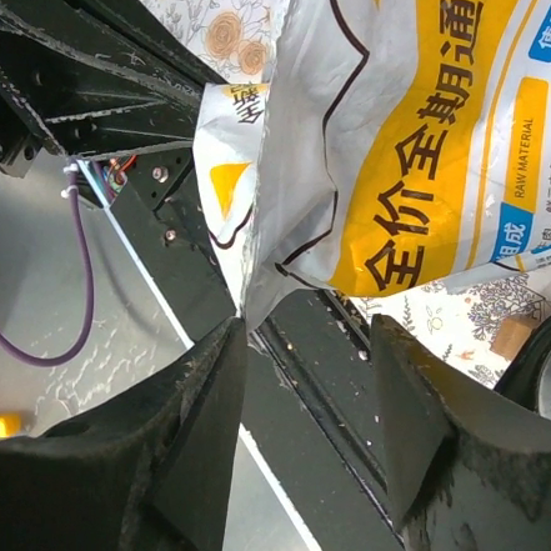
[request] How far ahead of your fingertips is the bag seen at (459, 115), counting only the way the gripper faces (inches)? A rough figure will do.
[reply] For the fingertips to be even with the bag seen at (459, 115), the arm must advance 2in.
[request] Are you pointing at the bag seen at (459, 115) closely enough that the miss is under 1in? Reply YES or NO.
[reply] NO
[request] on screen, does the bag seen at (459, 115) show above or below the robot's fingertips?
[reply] The bag seen at (459, 115) appears above the robot's fingertips in the 2D image.
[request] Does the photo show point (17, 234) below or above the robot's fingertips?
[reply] In the photo, point (17, 234) is above the robot's fingertips.
